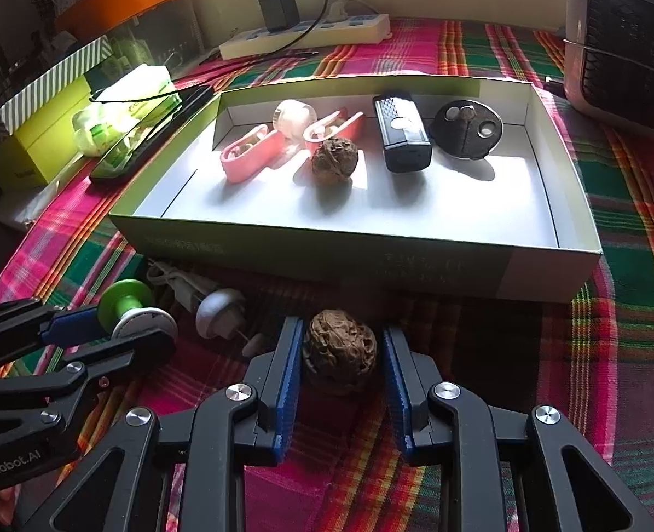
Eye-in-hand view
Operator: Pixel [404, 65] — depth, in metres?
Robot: 0.286 m.
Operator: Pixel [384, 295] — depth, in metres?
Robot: 0.146 m.
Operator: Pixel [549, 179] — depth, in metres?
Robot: 0.151 m.
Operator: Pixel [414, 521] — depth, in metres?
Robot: 0.089 m.
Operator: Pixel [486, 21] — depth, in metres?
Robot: 0.374 m.
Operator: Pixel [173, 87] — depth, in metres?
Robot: 0.352 m.
